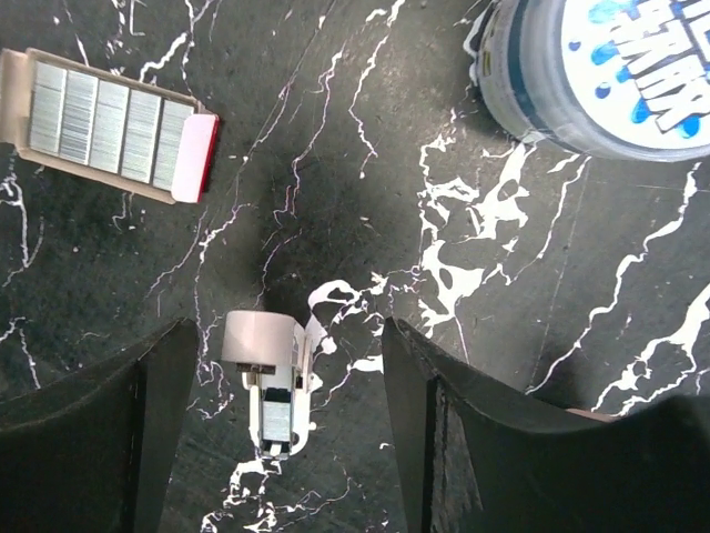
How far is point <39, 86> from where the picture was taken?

About 7.0 inches.

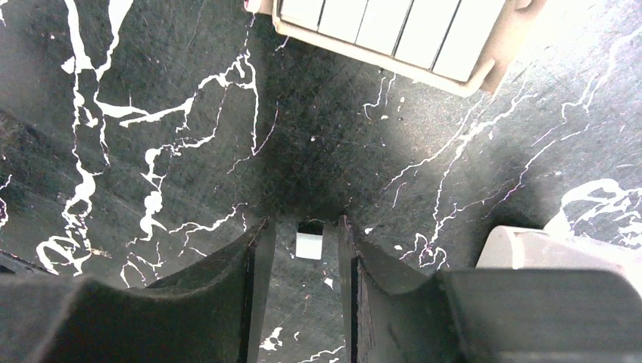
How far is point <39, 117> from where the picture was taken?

About 5.6 inches.

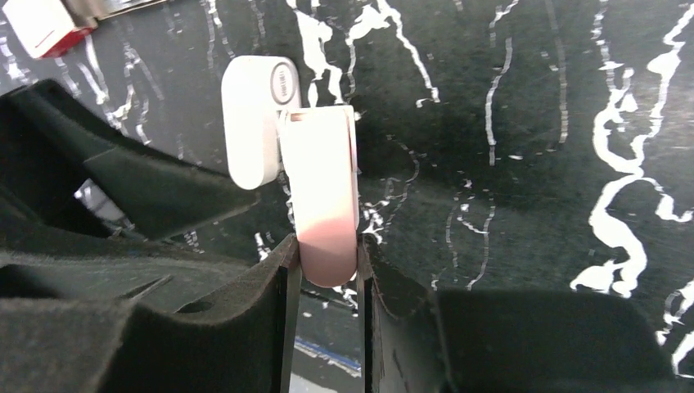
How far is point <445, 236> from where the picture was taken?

About 7.7 inches.

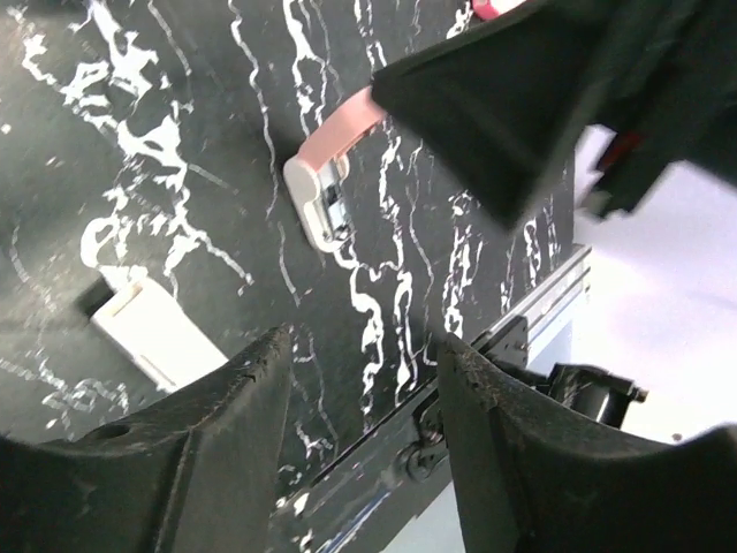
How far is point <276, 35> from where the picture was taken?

About 10.4 inches.

